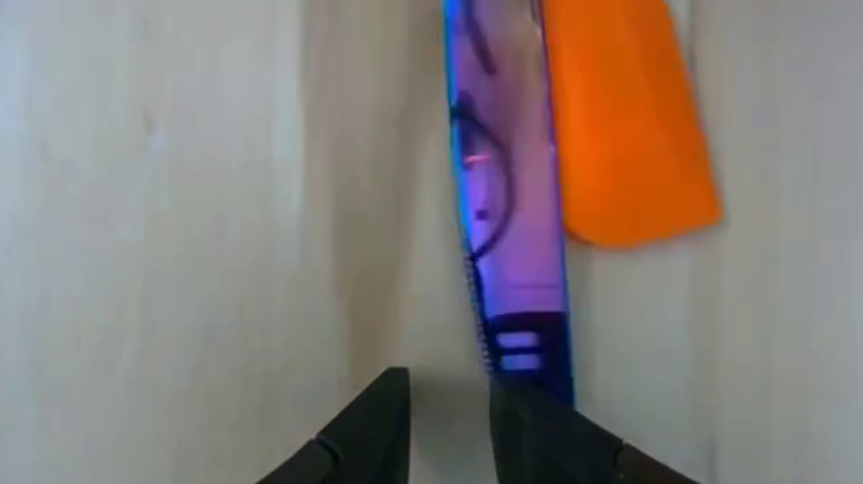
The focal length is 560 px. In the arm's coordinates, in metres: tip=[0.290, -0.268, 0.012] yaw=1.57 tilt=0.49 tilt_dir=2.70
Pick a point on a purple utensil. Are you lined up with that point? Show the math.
Purple utensil: at (505, 249)
Where the gripper would land: (446, 402)
Offset right in the picture ≈ 0.008 m
Offset up in the picture ≈ 0.029 m
Picture right, in the arm's axes = (cos(yaw), sin(yaw)) = (cos(1.57), sin(1.57)) = (0.001, 1.000)
Picture up, in the arm's axes = (-sin(yaw), cos(yaw)) = (-1.000, 0.001)
Move = offset right · picture right + offset up · picture up = 0.008 · (0.001, 1.000) + 0.029 · (-1.000, 0.001) = (-0.029, 0.008) m
New position = tip + move = (0.290, -0.268) + (-0.029, 0.008) = (0.261, -0.260) m
Length of the move = √((-0.029)² + 0.008²) = 0.030 m
Lined up (within 0.02 m)? 0.030 ≥ 0.02, so no
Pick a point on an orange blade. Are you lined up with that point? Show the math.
Orange blade: at (626, 130)
Where the gripper would land: (446, 402)
Offset right in the picture ≈ 0.032 m
Offset up in the picture ≈ 0.053 m
Picture right, in the arm's axes = (cos(yaw), sin(yaw)) = (cos(1.57), sin(1.57)) = (0.001, 1.000)
Picture up, in the arm's axes = (-sin(yaw), cos(yaw)) = (-1.000, 0.001)
Move = offset right · picture right + offset up · picture up = 0.032 · (0.001, 1.000) + 0.053 · (-1.000, 0.001) = (-0.053, 0.032) m
New position = tip + move = (0.290, -0.268) + (-0.053, 0.032) = (0.237, -0.236) m
Length of the move = √((-0.053)² + 0.032²) = 0.062 m
Lined up (within 0.02 m)? 0.062 ≥ 0.02, so no
